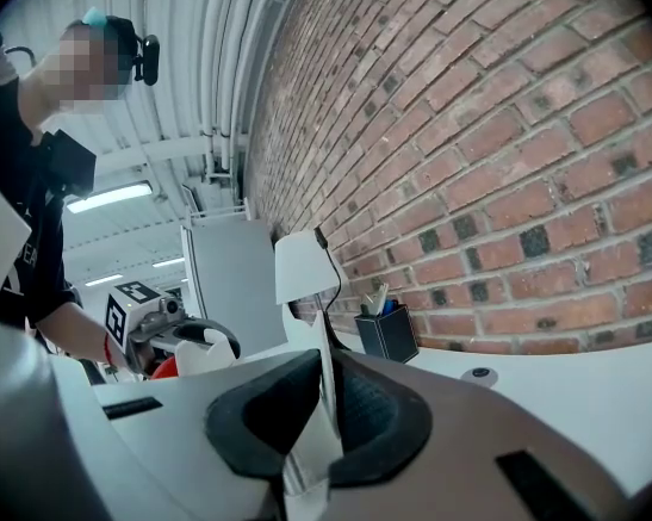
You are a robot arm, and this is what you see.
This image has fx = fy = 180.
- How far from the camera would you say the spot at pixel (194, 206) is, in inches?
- 89.9 inches.
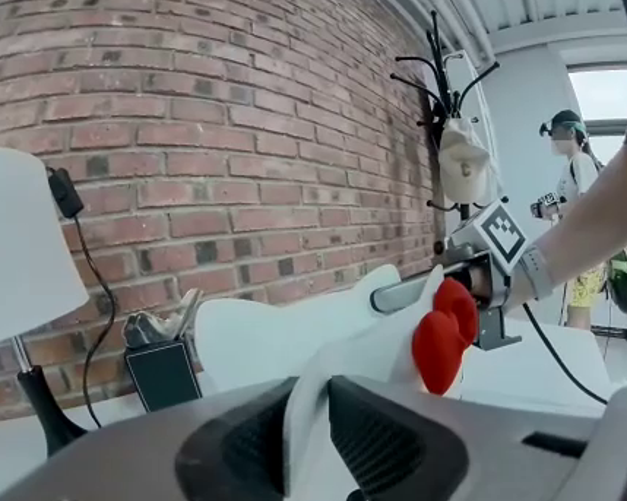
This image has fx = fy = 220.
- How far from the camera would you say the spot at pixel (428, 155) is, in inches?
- 44.1 inches.
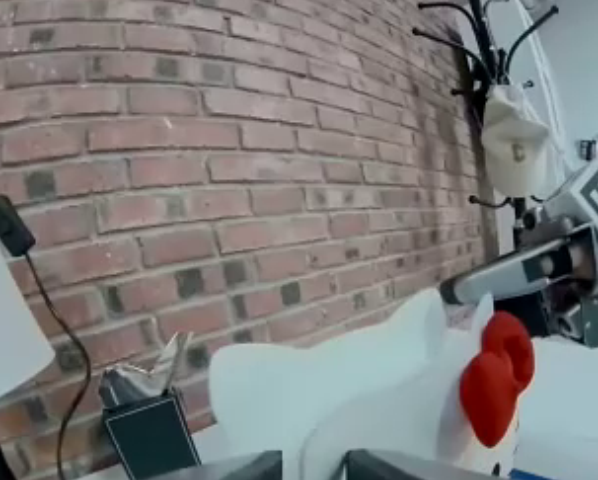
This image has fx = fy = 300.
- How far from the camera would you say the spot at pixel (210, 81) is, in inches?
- 20.0 inches.
